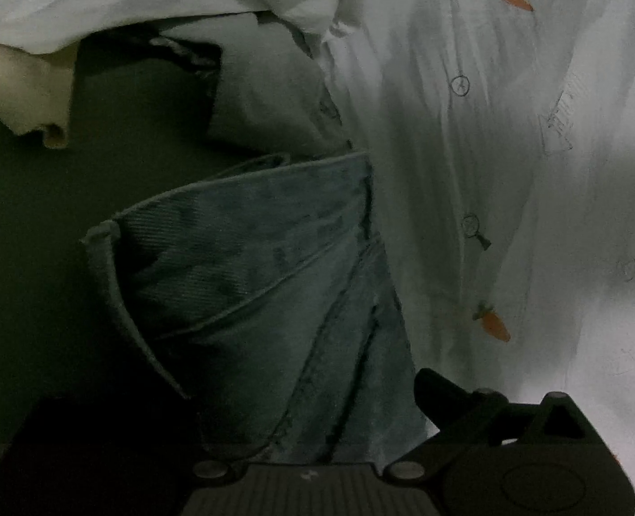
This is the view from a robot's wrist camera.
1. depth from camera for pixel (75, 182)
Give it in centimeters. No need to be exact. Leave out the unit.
11
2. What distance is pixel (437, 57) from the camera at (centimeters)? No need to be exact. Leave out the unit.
36
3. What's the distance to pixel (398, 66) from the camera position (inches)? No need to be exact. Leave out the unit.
15
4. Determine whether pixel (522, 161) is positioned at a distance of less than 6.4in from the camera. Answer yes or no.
no
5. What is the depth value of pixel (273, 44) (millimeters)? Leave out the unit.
218
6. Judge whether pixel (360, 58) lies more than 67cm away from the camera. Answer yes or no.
no
